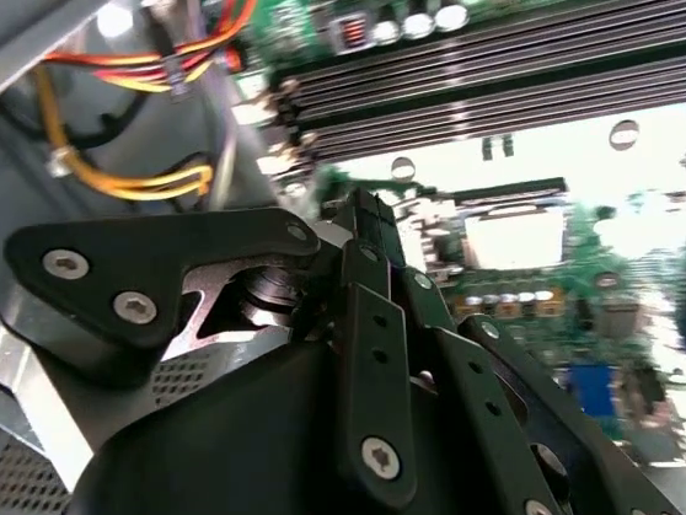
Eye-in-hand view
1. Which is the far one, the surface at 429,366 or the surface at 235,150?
the surface at 235,150
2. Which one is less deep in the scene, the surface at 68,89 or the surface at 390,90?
the surface at 390,90
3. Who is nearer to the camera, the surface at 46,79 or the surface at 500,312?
the surface at 46,79
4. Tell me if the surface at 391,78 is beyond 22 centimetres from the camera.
nope
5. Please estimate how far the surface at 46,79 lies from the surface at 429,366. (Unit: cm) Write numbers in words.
fourteen centimetres
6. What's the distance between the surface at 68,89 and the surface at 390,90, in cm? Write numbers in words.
thirteen centimetres
